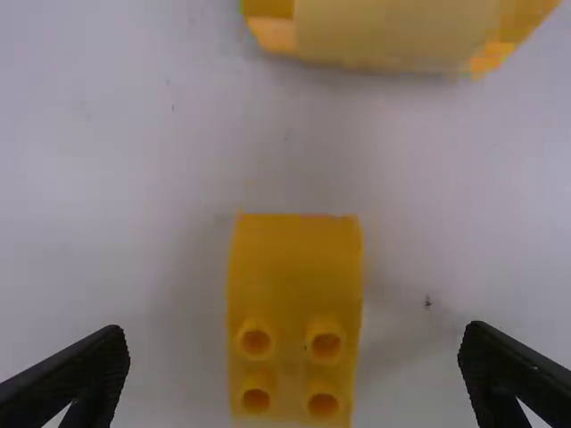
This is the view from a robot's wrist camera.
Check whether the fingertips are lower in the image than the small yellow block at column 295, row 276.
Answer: yes
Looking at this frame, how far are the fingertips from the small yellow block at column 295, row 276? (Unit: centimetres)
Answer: 2.7
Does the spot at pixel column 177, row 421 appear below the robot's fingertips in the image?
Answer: yes
